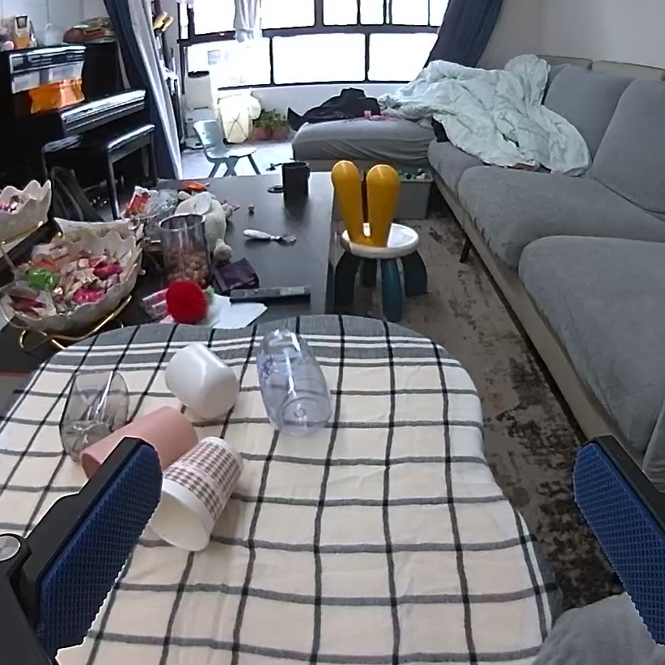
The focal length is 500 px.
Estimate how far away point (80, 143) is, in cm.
240.7
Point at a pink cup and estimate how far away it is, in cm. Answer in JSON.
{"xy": [164, 427], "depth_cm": 43.4}
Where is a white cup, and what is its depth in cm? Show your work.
Location: (200, 379)
Endpoints: (173, 356), (232, 408)
Size in the image = √((232 − 173)² + (408 − 356)²) = 79 px
Actual size ≈ 8.5 cm
Distance = focal length × actual size / size in the image = 500 × 8.5 / 79 = 53.8 cm
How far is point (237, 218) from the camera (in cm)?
137.7
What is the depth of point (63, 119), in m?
2.00
